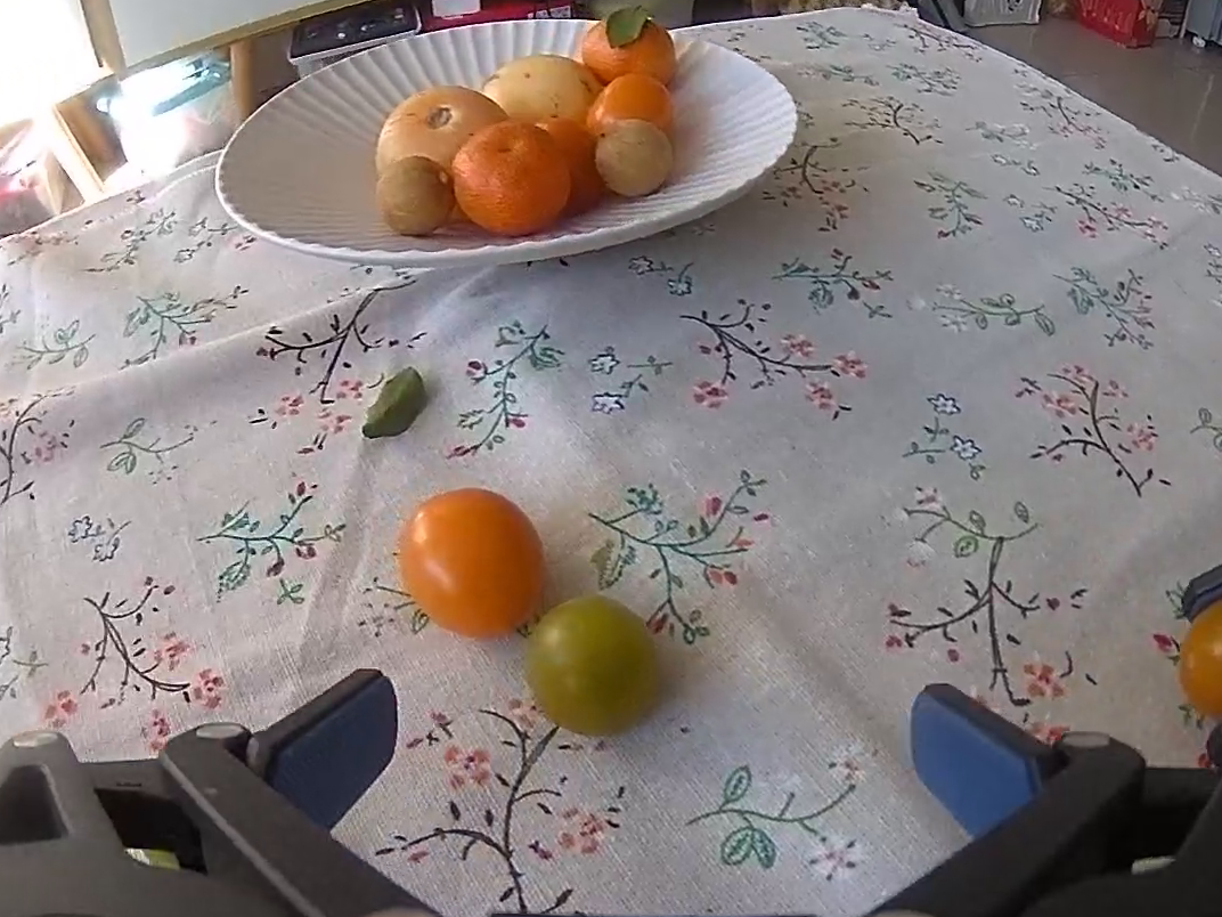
Operator: narrower than 5 centimeters, the green fruit seen at x=593, y=668?
Robot: Yep.
Operator: What's the length of the vector from the green fruit seen at x=593, y=668 to the white ribbed plate seen at x=294, y=175?
Robot: Approx. 22.0 centimeters.
Operator: How far off is the green fruit seen at x=593, y=668 from whoever took this picture?
Robot: Approx. 16.7 centimeters.
Operator: Camera-to-larger orange seen at x=510, y=175 range?
Robot: Approx. 24.2 centimeters.
